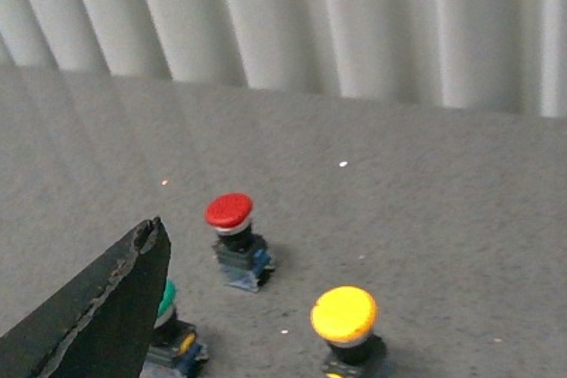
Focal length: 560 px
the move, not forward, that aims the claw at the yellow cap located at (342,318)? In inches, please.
0.1 left, 7.7 down
